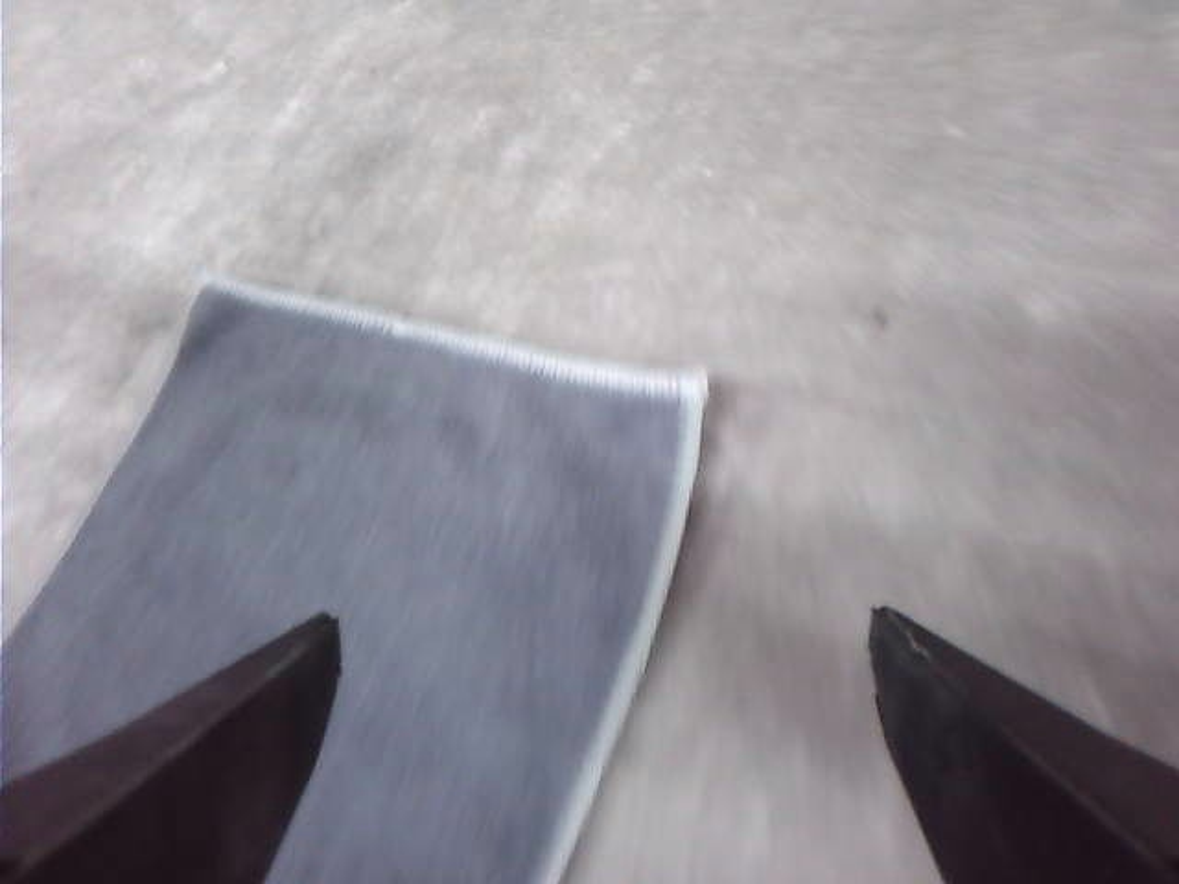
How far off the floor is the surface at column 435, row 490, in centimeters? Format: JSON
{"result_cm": 0.0}
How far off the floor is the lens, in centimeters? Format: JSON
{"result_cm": 19.6}
